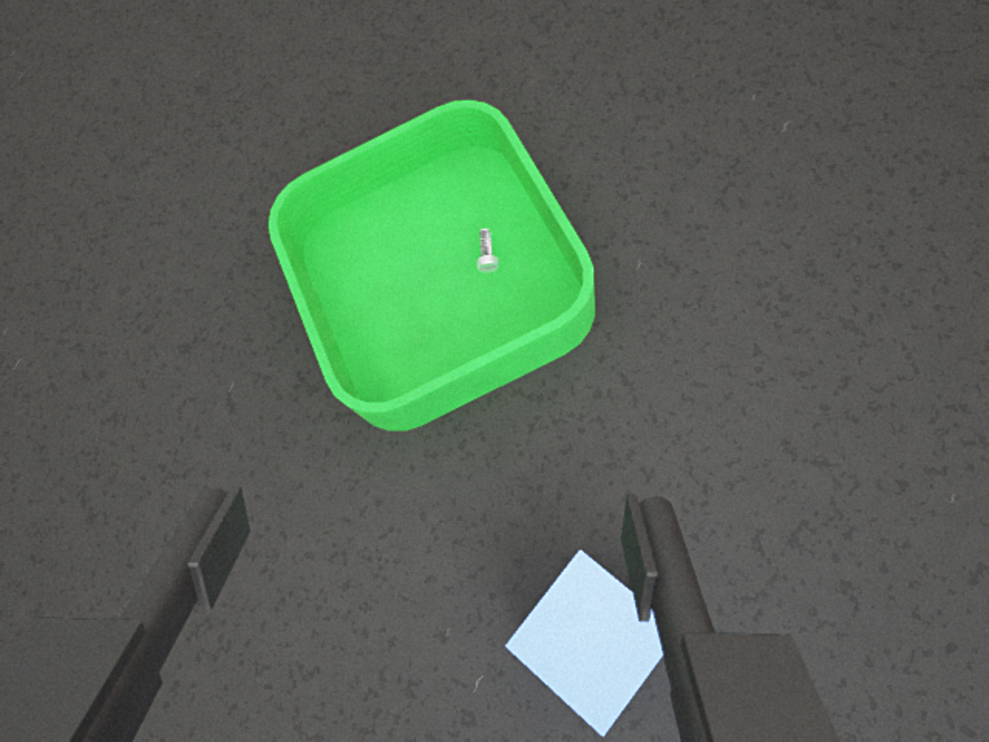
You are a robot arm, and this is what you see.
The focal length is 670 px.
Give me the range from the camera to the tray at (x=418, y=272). about 0.354 m
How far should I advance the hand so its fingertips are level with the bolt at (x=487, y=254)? about 0.209 m
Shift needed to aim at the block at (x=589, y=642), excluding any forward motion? 0.047 m right, 0.101 m down
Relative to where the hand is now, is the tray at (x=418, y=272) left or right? left
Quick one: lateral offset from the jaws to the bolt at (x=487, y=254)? 0.007 m right
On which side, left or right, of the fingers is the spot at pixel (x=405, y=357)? left
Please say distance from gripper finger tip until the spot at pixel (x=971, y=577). about 0.241 m
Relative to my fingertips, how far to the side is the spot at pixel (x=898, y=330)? 0.195 m right
